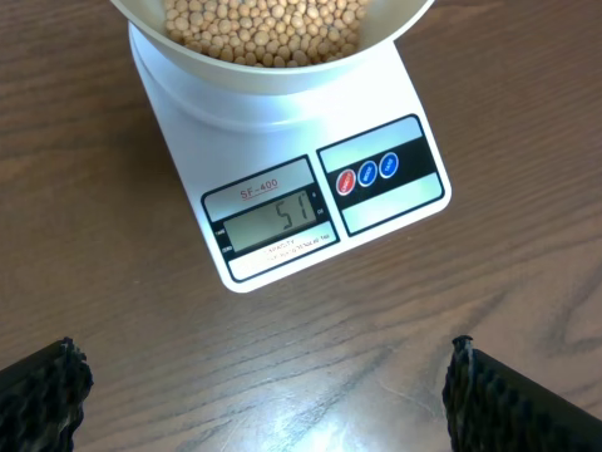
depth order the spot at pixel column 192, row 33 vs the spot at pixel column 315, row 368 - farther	spot at pixel column 315, row 368
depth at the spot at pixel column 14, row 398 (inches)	2.8
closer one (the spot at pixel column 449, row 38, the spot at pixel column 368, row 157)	spot at pixel column 368, row 157
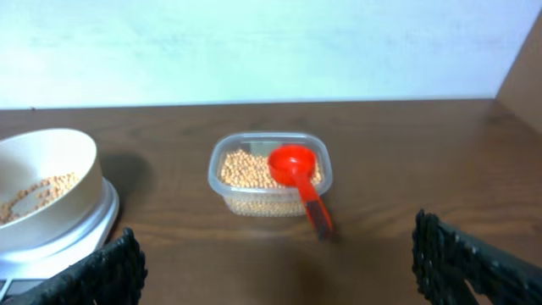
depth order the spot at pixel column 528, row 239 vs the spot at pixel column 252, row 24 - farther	spot at pixel column 252, row 24
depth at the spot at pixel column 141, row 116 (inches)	23.0
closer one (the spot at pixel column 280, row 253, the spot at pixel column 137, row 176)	spot at pixel column 280, row 253
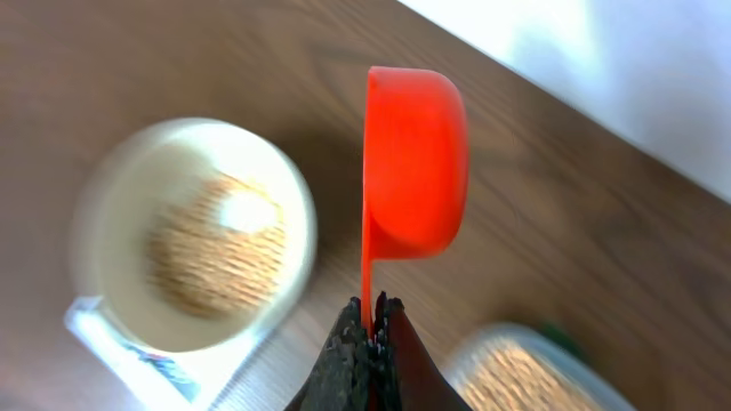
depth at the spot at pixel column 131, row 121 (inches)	15.8
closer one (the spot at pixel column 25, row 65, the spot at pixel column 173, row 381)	spot at pixel column 173, row 381
